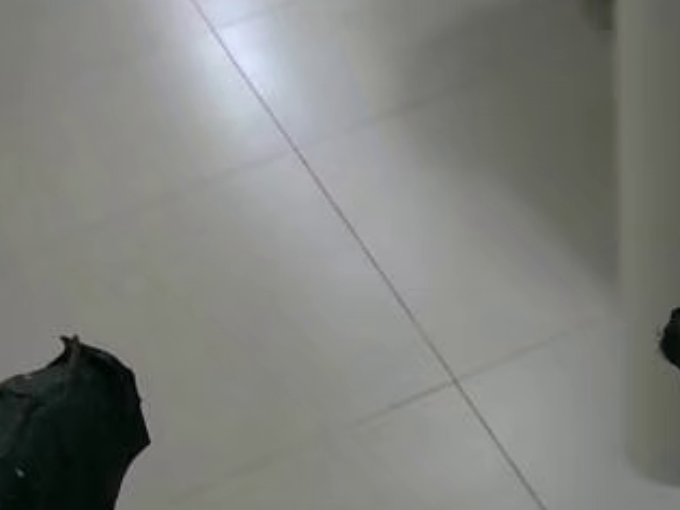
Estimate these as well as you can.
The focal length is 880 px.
What's the depth of the spot at 265,119 in this frame? Round it. Answer: I'd say 145 cm.
Tell me the distance between the spot at 414,388 and the spot at 360,362. Round it. Answer: About 8 cm.
Camera-to-spot at 414,388 range? Round it. Answer: It's about 97 cm away.
